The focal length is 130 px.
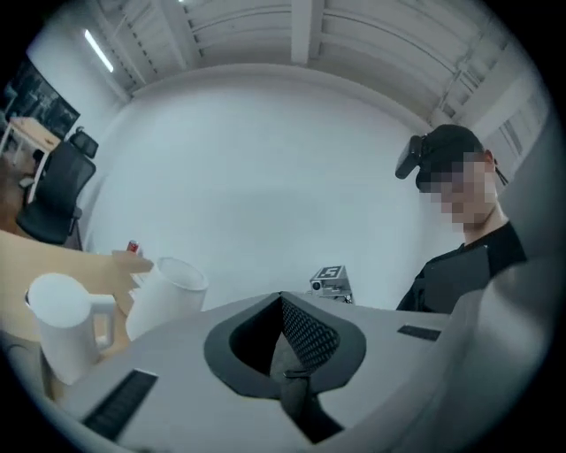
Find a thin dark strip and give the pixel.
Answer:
(292, 390)

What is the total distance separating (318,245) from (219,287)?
43.7 centimetres

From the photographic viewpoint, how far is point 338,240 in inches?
20.17

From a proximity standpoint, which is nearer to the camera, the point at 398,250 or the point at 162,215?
the point at 398,250

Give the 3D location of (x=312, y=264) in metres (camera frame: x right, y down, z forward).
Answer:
(0.126, 0.162, 0.495)

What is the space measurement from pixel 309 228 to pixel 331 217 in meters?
0.11

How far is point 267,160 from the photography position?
2.046 feet

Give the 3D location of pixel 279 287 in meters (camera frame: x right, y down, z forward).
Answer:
(-0.003, 0.248, 0.480)

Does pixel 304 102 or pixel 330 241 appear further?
pixel 304 102

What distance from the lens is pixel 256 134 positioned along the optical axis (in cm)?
67.5

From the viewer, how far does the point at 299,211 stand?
0.55 meters

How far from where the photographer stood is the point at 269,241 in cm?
52.7

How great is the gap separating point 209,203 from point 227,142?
1.254ft

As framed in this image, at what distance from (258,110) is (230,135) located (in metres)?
0.29

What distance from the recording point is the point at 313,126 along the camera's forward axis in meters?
0.68

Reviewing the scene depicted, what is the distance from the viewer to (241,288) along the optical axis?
486 mm

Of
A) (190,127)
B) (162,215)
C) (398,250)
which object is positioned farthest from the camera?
(190,127)

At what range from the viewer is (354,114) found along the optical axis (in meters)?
0.71
